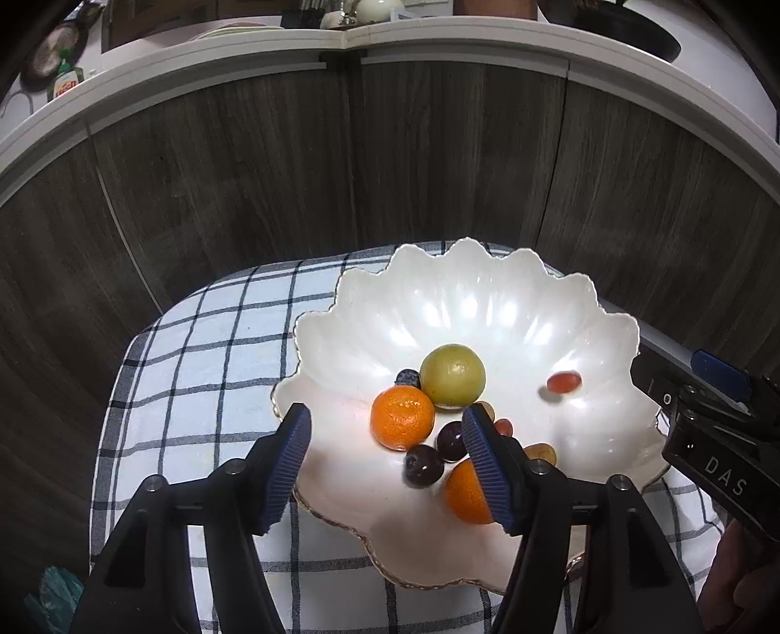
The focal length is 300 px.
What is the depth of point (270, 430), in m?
0.222
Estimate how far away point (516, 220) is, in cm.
41.6
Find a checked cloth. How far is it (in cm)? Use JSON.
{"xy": [204, 351], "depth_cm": 27.5}
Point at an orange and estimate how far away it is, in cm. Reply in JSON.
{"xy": [402, 418], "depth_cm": 18.8}
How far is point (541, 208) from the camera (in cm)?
37.6
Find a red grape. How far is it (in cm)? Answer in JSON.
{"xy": [563, 382], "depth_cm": 20.2}
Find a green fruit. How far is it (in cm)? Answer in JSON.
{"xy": [453, 376], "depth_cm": 19.7}
